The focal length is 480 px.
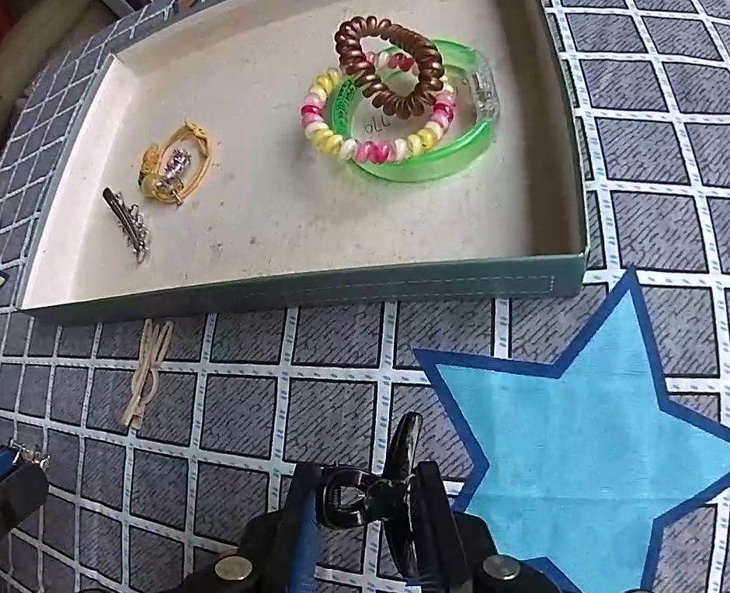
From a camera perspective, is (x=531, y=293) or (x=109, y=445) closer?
(x=531, y=293)

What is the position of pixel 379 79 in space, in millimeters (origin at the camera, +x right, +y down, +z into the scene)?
(6, -96, 195)

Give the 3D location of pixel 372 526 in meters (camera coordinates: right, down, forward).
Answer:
(0.003, 0.084, 0.161)

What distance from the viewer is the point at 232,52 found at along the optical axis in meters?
0.282

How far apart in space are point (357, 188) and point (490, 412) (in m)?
0.110

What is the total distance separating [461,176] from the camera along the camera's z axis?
192mm

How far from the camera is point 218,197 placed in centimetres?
23.6

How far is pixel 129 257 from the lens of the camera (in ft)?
0.819

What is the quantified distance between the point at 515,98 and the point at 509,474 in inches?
6.23

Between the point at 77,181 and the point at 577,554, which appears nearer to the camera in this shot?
the point at 577,554

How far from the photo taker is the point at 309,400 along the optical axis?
186 mm

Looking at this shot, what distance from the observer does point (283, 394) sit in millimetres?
191

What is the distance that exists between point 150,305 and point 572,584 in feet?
0.681

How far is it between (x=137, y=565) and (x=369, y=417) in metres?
0.143

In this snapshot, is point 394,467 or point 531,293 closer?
point 394,467

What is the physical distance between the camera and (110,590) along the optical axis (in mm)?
189

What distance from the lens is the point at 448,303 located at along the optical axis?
7.10 inches
